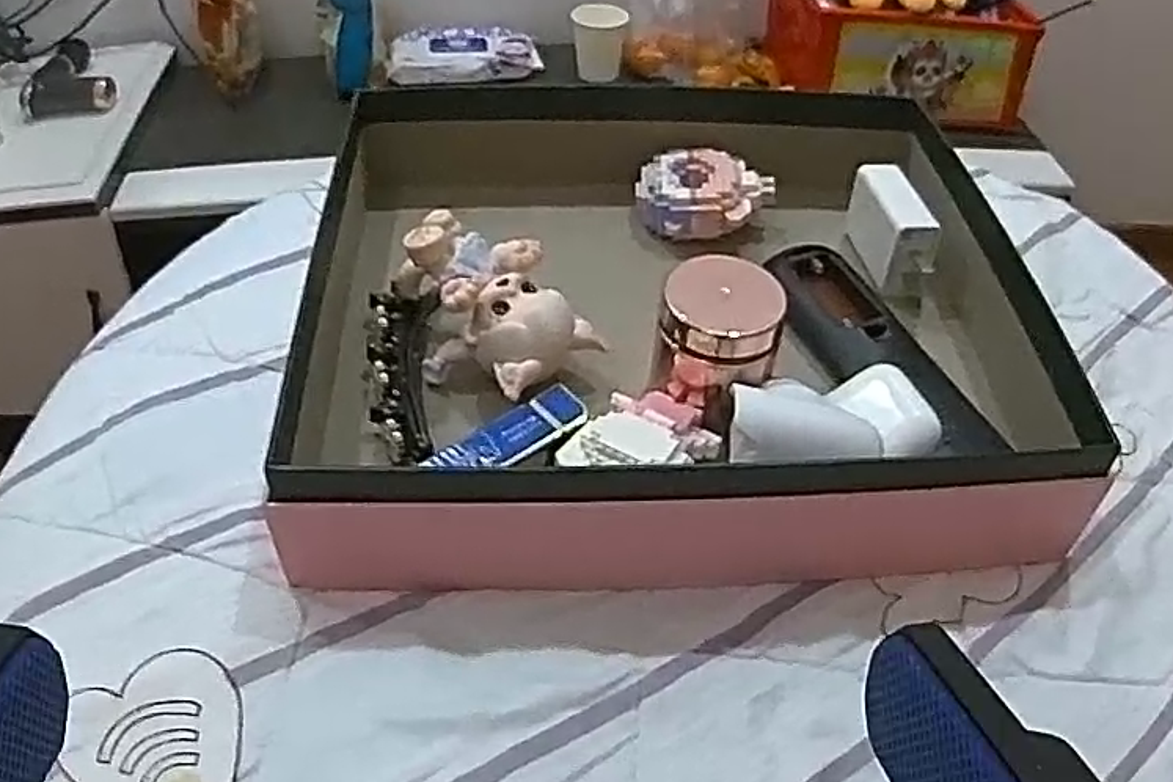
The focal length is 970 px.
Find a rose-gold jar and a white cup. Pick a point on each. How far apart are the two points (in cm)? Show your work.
Rose-gold jar: pixel (719, 322), depth ≈ 32.2 cm
White cup: pixel (599, 25), depth ≈ 116.3 cm
Gap across the image ≈ 41.3 cm
Depth gap = 116.3 − 32.2 = 84.1 cm
Total distance = √(gap across the image² + depth gap²) = √(41.3² + 84.1²) = 93.7 cm
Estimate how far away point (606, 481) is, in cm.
27.8
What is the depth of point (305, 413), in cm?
33.2
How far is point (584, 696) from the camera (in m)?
0.28
